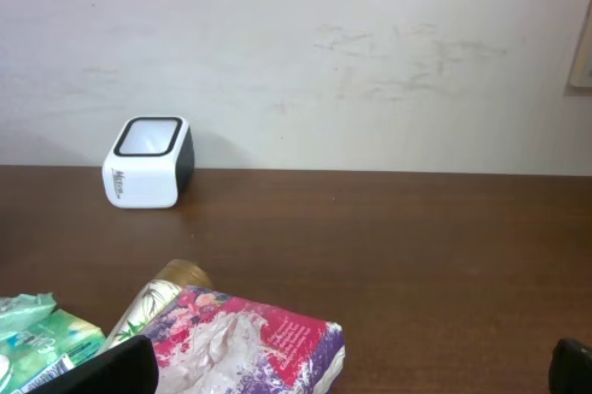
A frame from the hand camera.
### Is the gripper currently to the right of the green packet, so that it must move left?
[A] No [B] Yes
B

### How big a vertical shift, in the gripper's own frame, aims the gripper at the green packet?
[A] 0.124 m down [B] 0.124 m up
A

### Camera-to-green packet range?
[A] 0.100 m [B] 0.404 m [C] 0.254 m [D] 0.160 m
C

